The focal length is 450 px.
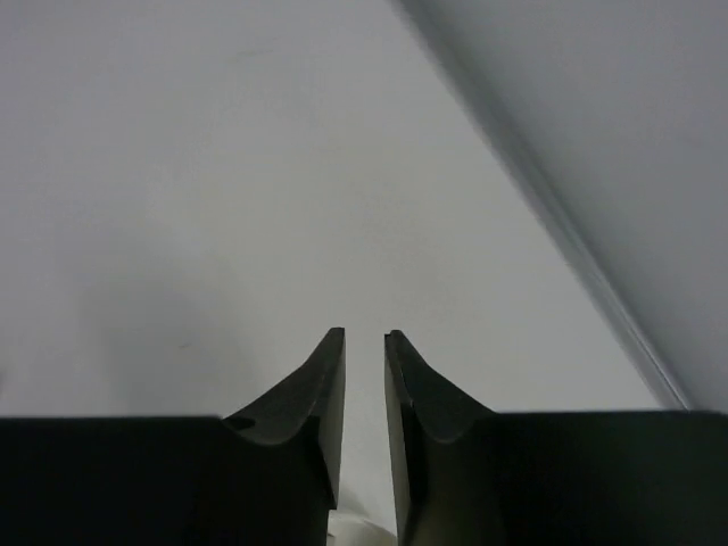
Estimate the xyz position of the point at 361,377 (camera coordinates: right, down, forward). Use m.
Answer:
(-0.010, 0.084, 0.383)

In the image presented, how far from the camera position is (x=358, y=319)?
1.310 ft

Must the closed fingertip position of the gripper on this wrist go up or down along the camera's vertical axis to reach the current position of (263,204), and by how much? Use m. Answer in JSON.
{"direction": "up", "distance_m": 0.090}

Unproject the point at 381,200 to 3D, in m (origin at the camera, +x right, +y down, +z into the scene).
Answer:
(0.009, -0.077, 0.445)

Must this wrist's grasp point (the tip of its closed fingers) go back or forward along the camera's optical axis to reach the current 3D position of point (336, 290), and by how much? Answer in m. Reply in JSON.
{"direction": "forward", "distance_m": 0.253}

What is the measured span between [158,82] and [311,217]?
19.5 centimetres

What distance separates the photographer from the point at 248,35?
1.535 feet

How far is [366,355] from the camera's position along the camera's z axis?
0.39 m

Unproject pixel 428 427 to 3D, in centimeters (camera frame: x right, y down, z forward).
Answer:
(0.9, 2.5, 7.4)

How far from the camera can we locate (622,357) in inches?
18.33

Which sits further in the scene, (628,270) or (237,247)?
(628,270)

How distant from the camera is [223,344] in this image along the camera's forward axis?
36.1cm

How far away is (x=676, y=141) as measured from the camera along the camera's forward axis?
43.6cm

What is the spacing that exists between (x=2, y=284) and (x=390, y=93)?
39.9 centimetres

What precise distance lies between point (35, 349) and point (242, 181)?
21.0cm

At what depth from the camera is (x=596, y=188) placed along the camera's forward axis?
0.52m

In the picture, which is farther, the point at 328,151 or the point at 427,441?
the point at 328,151

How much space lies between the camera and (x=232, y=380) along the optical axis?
0.35m

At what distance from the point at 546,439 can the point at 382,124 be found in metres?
0.48

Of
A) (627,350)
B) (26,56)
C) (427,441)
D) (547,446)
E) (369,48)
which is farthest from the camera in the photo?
(369,48)

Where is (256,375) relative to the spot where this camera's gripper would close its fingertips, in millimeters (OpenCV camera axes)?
(-90, 57, 211)

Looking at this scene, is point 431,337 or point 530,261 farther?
point 530,261

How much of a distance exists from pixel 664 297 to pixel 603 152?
17.8cm

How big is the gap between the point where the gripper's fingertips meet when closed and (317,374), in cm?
4.5

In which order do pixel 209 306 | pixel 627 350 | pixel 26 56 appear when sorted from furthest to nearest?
pixel 627 350 → pixel 26 56 → pixel 209 306

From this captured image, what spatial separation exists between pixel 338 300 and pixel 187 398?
0.477 feet

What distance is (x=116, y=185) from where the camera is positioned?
0.38m
